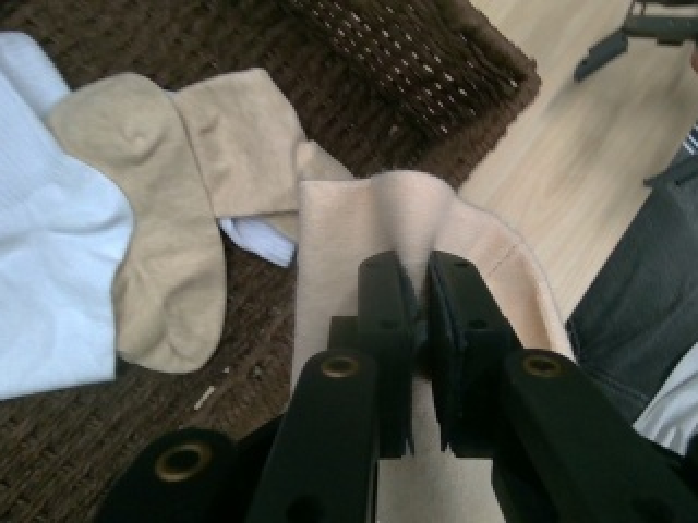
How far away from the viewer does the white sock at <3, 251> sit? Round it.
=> 25 cm
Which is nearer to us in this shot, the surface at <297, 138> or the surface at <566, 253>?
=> the surface at <297, 138>
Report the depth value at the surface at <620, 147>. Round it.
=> 38 cm
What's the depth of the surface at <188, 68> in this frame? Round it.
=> 29 cm
